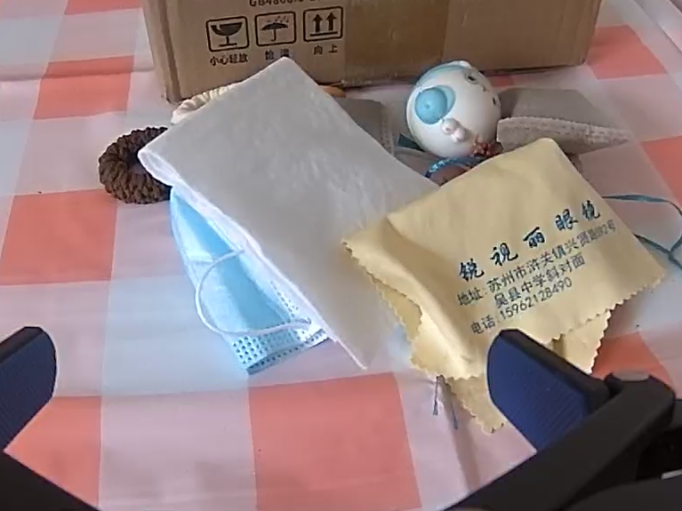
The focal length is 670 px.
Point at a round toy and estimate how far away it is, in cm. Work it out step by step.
Pixel: (450, 104)
Opposite edges: (453, 62), (453, 157)
Span in pixels = 157 - 62 = 95 px
Physical span ≈ 4.5 cm
Depth = focal length × physical span / span in pixels = 670 × 4.5 / 95 = 31.7 cm
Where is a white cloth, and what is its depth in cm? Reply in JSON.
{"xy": [272, 163], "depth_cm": 25.9}
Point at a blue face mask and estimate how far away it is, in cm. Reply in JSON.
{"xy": [237, 300], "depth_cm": 24.8}
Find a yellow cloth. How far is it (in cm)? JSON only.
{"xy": [519, 244], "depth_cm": 24.6}
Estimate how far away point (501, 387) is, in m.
0.13
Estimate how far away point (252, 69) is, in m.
0.35
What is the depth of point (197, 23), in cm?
32.0
